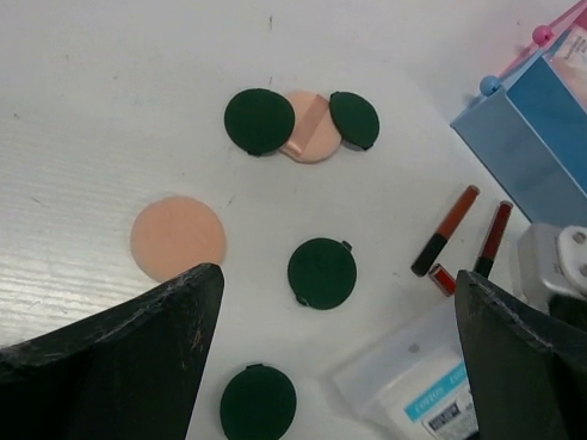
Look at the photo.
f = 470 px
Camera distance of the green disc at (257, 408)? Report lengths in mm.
Approximately 308 millimetres.
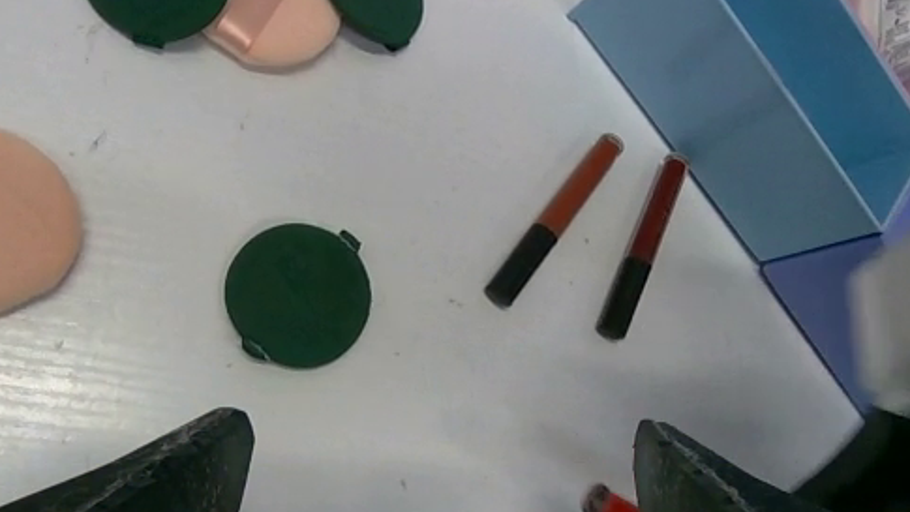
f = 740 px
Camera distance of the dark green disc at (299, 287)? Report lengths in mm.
Approximately 269 millimetres.
